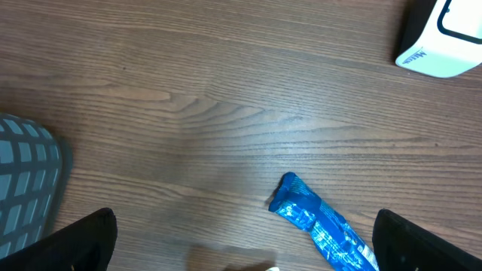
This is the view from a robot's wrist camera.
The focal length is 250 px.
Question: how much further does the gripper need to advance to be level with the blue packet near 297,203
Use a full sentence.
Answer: Along where the gripper points, the separation between its tips and the blue packet near 297,203 is 17 cm.

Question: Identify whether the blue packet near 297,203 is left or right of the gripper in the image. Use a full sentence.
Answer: The lateral correction needed for the blue packet near 297,203 is to the right.

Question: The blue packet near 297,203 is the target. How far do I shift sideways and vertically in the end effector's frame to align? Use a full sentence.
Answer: To line the gripper up with the blue packet near 297,203 in its own frame, it should move 7 cm to the right and 14 cm down.

